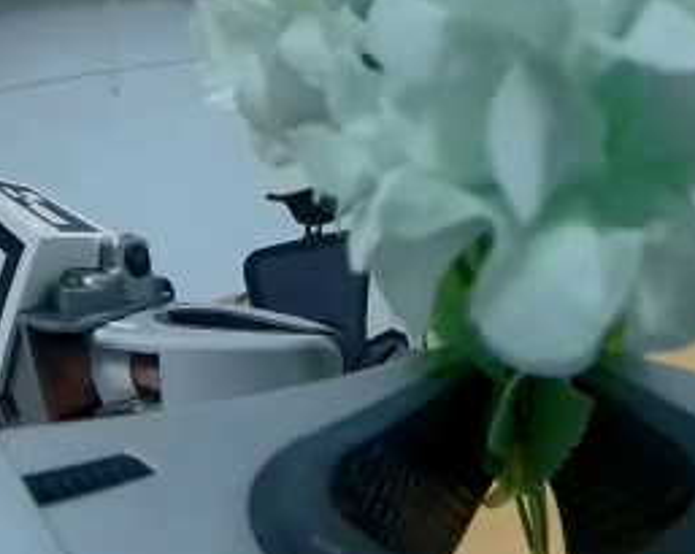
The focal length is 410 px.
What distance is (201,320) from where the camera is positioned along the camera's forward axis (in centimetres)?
23.5

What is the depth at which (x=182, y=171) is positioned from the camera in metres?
2.50

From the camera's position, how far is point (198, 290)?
8.598ft

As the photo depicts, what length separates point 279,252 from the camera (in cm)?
155.8

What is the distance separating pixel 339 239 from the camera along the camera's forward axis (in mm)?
1434

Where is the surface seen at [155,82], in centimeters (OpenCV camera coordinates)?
(-123.4, -106.1, 240.0)

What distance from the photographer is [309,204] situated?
1.56 m

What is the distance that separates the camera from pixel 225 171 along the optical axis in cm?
254.0

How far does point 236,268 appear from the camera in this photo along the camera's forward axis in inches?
103.70

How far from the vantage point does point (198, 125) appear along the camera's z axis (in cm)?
247.9

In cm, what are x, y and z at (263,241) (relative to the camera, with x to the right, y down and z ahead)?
(-50.3, -19.8, 263.2)

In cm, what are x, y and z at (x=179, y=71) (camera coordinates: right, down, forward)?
(-110.1, -114.9, 241.2)
